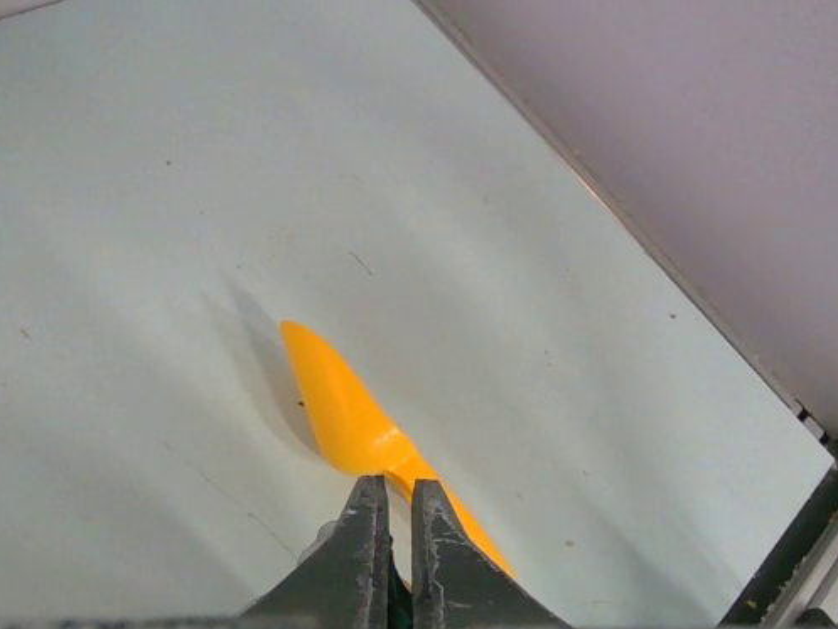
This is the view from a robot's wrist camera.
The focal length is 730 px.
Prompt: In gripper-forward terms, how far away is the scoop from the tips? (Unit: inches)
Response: 7.8

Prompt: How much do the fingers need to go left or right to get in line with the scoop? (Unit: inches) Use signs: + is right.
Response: -1.2

